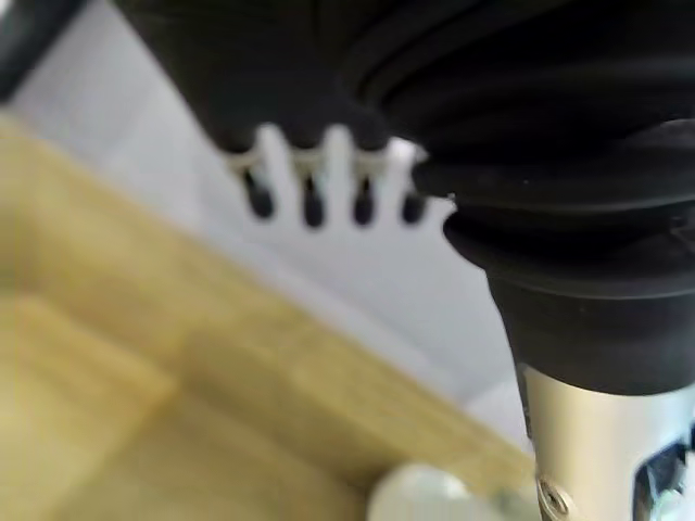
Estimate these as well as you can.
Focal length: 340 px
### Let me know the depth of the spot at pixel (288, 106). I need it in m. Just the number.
0.087

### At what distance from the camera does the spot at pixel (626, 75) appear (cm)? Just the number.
4.5

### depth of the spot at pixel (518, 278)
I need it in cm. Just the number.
7.0

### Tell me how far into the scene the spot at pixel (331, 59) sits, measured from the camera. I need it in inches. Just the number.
2.7

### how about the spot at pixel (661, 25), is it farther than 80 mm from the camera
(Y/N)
N

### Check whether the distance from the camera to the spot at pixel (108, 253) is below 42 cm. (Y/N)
Y

